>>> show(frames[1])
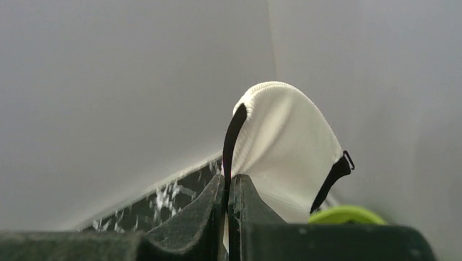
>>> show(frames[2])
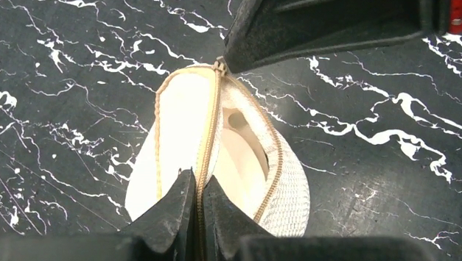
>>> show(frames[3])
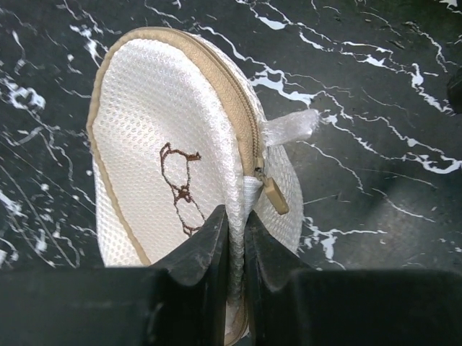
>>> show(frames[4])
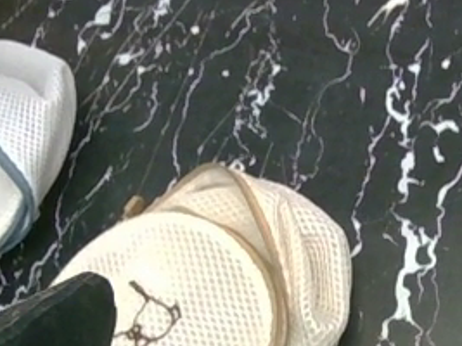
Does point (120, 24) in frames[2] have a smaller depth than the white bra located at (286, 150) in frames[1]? no
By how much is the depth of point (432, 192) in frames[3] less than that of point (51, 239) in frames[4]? 0.281m
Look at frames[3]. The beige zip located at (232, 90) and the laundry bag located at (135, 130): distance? 0.076m
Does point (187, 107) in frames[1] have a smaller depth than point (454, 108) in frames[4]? no
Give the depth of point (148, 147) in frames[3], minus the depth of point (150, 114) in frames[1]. -0.403m
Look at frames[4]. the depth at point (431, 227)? 0.442m
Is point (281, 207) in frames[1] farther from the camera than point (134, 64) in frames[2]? no
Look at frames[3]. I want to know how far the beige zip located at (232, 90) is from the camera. 0.117m
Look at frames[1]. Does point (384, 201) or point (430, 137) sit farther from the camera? point (384, 201)
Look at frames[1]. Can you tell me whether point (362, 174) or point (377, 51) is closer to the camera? point (377, 51)
